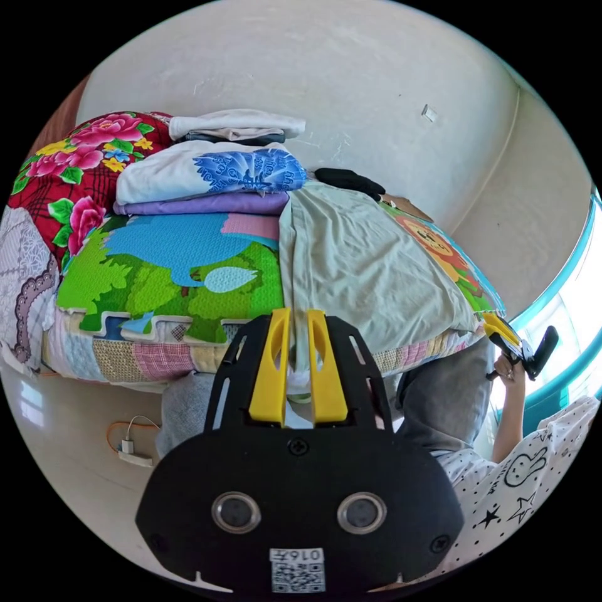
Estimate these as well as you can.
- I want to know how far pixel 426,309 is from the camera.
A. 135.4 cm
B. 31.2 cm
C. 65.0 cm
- B
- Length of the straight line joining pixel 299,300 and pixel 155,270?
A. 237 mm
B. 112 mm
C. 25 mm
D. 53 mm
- A
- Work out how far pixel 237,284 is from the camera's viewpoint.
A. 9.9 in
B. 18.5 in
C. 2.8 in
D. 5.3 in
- A
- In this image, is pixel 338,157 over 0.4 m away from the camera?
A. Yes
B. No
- A
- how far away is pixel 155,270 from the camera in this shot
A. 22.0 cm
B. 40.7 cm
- A
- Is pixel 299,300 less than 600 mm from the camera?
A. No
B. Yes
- B
